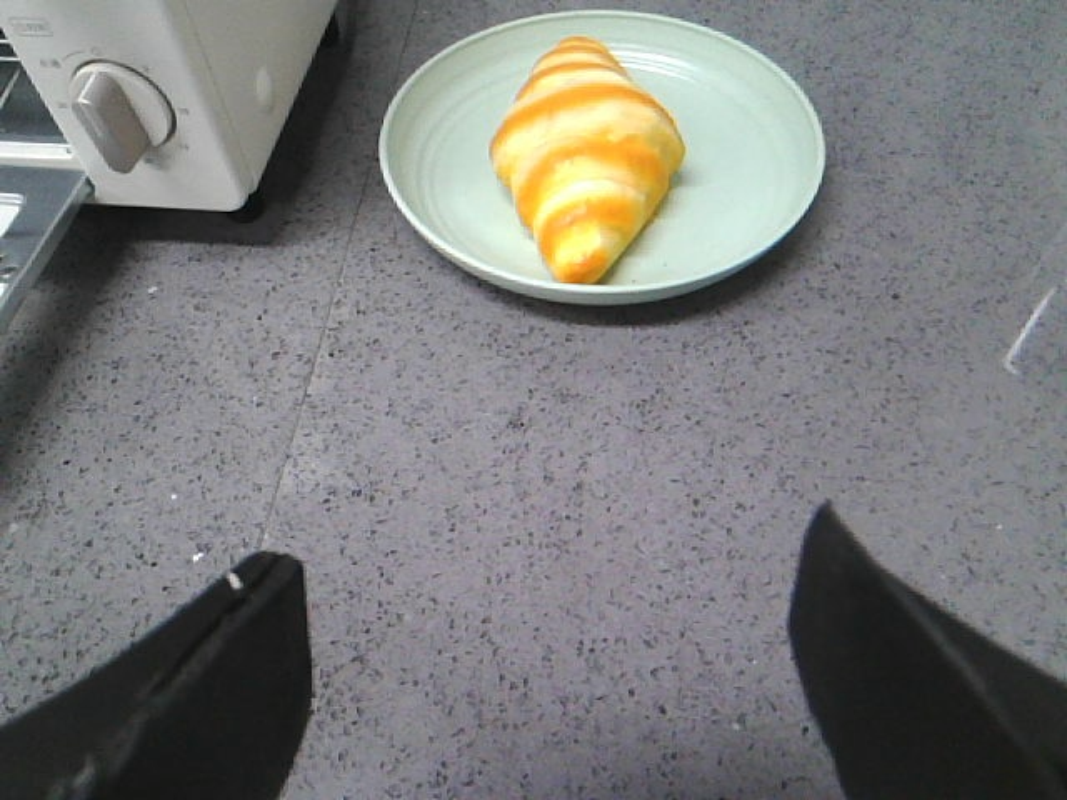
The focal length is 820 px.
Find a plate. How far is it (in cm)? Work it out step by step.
Position in the image: (746, 182)
Edges: (380, 158), (824, 158)
Apparent size = 824 - 380 = 444 px
Real size ≈ 19.3 cm
Depth = focal length × real size / apparent size = 820 × 19.3 / 444 = 35.6 cm
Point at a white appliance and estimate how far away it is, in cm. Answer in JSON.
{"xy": [154, 104], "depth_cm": 30.0}
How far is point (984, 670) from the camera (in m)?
0.08
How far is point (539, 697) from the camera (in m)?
0.25
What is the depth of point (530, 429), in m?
0.31
